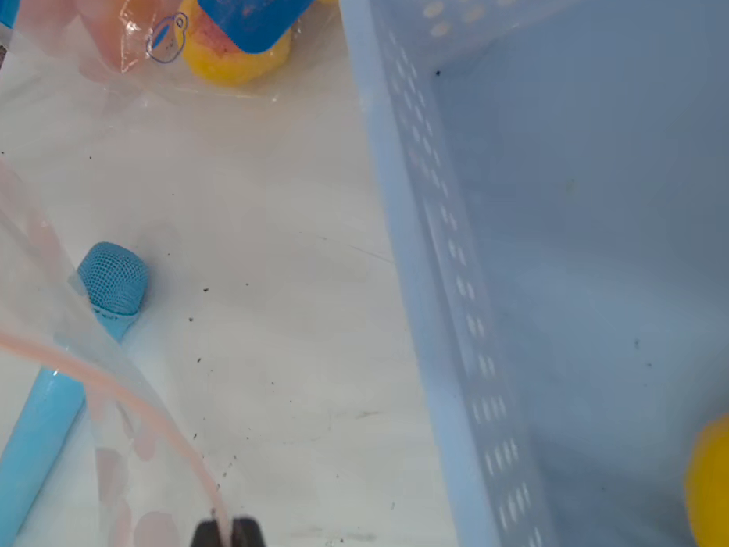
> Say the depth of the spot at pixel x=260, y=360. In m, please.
0.29 meters
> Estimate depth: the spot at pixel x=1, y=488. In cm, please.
30 centimeters
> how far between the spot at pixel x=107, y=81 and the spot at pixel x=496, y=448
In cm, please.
32 centimeters
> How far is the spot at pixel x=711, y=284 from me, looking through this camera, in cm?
24 centimeters
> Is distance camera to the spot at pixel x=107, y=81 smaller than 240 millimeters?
no
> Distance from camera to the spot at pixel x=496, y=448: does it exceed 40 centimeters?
no
